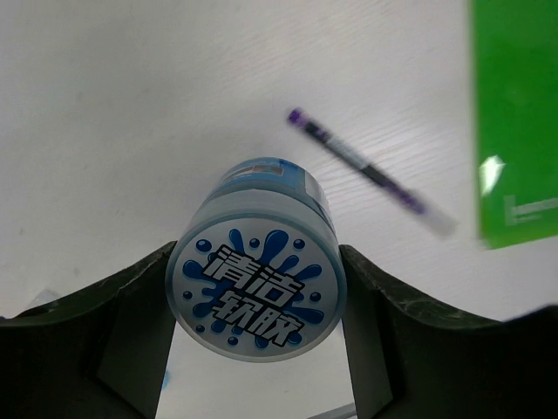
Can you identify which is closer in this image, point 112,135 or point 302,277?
point 302,277

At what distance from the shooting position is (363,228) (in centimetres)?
24.7

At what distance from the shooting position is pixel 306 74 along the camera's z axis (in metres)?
0.21

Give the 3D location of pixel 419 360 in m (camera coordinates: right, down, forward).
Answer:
(0.027, 0.027, 0.062)

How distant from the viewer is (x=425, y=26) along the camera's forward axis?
0.21 meters

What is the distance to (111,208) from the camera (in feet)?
0.77

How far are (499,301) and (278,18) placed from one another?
267mm

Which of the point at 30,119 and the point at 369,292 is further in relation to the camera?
the point at 30,119

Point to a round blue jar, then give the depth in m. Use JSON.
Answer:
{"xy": [255, 297], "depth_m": 0.116}

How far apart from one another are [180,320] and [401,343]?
8.0cm

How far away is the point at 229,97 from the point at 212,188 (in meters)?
0.06

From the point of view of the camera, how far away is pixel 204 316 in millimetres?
120

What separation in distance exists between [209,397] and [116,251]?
0.486ft

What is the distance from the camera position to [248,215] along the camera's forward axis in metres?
0.11

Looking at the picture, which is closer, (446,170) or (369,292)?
(369,292)

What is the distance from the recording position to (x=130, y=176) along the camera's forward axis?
229 millimetres

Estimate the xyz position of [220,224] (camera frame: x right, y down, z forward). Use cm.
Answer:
(-1.6, 0.4, 10.7)

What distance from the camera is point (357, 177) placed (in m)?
0.23
